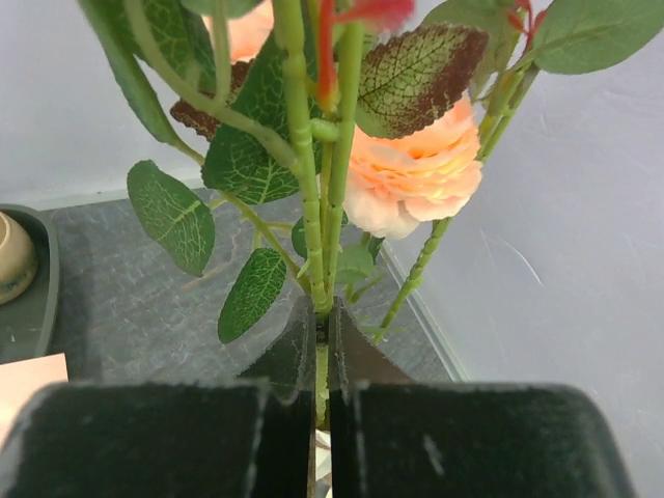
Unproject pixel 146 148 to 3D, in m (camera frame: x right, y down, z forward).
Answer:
(-0.255, -0.141, 0.562)

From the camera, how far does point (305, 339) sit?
0.330 ft

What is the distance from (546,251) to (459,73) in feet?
1.279

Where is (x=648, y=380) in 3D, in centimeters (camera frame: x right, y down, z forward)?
(28.8, 11.8, 36.3)

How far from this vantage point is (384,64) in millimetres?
93

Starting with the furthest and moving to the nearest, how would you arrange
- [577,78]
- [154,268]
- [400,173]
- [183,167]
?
[183,167]
[154,268]
[577,78]
[400,173]

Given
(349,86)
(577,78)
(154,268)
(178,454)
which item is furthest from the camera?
(154,268)

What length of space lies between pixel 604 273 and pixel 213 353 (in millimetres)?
421

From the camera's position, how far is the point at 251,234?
594 mm

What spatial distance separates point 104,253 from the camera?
0.523m

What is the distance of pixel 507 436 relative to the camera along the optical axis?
0.031 metres

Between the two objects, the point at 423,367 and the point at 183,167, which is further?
the point at 183,167

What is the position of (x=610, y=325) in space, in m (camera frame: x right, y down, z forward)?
(0.267, 0.072, 0.382)

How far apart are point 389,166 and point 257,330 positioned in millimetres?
405

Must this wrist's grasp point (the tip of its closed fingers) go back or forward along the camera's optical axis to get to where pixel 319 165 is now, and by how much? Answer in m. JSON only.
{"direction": "back", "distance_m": 0.052}

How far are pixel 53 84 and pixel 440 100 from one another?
19.91 inches

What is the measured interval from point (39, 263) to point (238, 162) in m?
0.463

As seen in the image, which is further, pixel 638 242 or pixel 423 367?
pixel 423 367

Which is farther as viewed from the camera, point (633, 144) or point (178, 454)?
point (633, 144)

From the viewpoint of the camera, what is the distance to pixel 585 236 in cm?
38.5

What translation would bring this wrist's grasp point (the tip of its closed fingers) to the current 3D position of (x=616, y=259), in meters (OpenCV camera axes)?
(0.263, -0.012, 0.216)

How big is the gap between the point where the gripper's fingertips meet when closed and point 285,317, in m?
0.390

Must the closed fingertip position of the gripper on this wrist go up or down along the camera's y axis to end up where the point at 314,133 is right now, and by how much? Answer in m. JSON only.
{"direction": "up", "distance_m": 0.046}

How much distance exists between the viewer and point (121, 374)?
44.3 cm

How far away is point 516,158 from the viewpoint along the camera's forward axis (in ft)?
1.423

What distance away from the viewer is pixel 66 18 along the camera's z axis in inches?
15.93

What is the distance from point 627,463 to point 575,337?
0.126 metres
